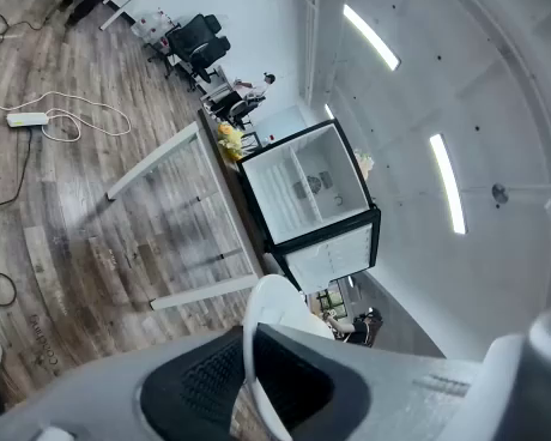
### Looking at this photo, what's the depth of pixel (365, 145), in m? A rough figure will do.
~5.1 meters

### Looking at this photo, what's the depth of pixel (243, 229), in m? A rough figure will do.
~0.7 meters

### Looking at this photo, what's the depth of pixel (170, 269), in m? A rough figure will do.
~1.1 meters

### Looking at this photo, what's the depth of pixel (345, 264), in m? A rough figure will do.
~0.9 meters

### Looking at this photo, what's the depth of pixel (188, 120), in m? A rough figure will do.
~2.5 meters

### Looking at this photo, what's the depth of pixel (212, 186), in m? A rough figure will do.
~2.4 meters

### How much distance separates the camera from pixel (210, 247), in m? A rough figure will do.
~1.8 meters

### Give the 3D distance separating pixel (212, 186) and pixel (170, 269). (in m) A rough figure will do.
~1.5 meters

